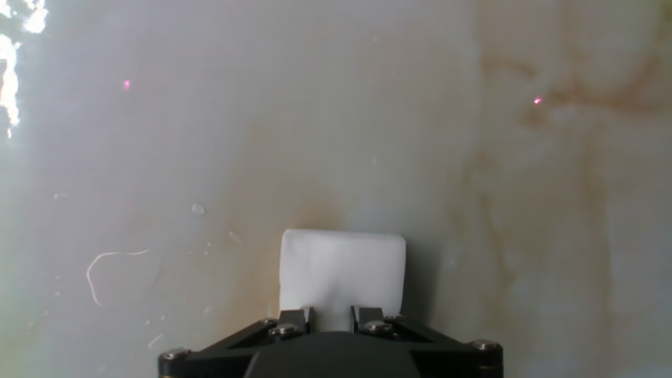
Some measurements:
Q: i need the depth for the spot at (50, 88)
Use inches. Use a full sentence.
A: The spot at (50, 88) is at a depth of 11.2 inches.
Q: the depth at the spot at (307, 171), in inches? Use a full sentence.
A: Relative to the camera, the spot at (307, 171) sits at a depth of 11.2 inches.
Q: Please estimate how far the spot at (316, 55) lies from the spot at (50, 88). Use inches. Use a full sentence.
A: In the real scene, the spot at (316, 55) and the spot at (50, 88) are separated by 6.3 inches, point to point.
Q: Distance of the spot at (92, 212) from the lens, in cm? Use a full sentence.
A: The range from the camera to the spot at (92, 212) is 28.3 centimetres.
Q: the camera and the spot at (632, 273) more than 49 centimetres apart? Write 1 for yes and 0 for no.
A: 0
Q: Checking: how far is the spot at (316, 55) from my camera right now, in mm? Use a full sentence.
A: In this image, the depth of the spot at (316, 55) is roughly 288 millimetres.
